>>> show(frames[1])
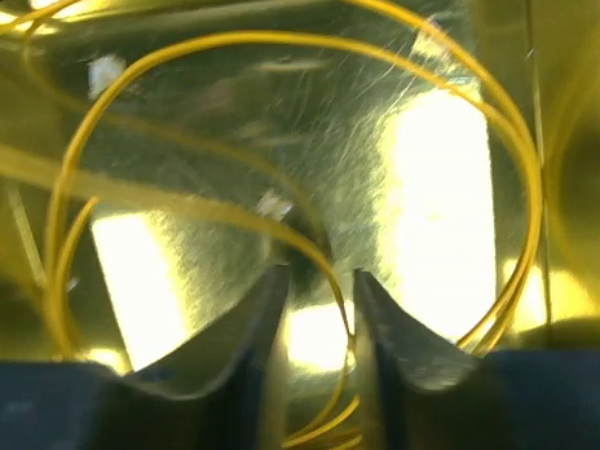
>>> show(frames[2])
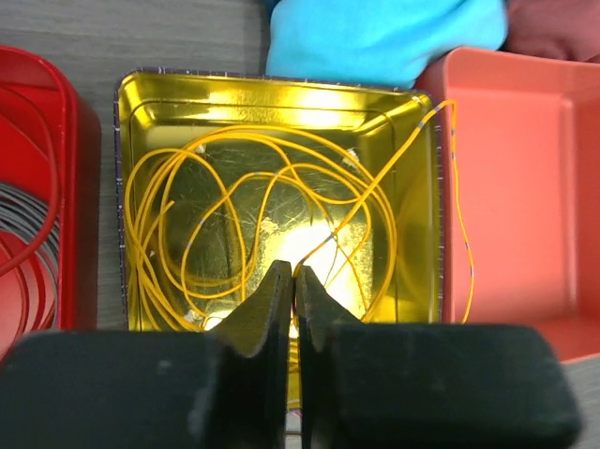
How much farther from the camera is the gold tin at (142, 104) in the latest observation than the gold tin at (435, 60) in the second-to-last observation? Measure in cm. 3.8 cm
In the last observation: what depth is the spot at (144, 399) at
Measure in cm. 3.0 cm
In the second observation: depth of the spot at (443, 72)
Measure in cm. 20.6 cm
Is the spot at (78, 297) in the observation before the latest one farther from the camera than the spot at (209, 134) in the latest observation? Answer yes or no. no
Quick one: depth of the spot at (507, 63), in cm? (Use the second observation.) 22.8 cm
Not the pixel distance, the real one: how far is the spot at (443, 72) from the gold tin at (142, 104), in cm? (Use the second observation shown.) 16.7 cm
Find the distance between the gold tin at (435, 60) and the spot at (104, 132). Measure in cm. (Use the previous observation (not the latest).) 10.6 cm
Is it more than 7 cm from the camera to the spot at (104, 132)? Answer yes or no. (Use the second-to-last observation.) yes
